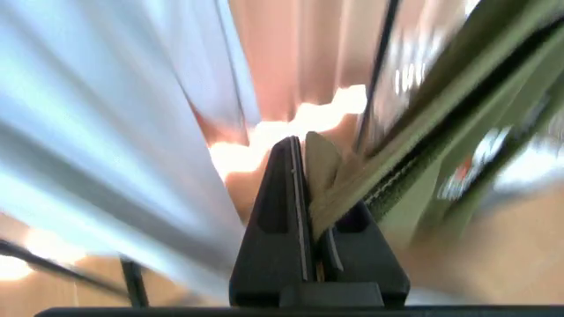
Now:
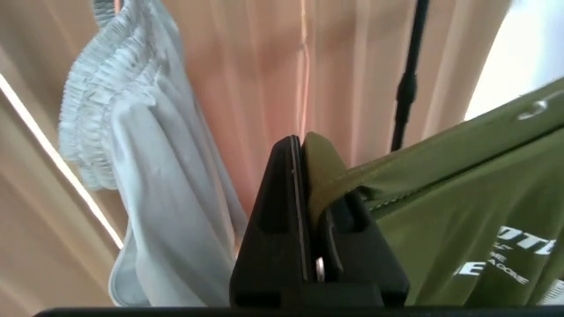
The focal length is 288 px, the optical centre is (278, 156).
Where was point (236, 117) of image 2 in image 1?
out of view
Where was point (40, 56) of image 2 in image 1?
out of view
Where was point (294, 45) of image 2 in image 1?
out of view
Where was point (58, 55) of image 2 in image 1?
out of view
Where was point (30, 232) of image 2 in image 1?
out of view
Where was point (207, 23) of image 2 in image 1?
out of view
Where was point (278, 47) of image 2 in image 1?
out of view
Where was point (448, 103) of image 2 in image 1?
out of view
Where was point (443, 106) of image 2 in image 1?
out of view
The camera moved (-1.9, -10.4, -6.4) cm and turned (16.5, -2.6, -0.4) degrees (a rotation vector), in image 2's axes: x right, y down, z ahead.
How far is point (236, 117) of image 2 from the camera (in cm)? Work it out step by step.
Same point in image 1: out of view, so can't triangulate
Depth by eye ≈ 73.6 cm
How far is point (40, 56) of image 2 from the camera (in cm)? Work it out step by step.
Same point in image 1: out of view, so can't triangulate
Depth by eye ≈ 49.1 cm
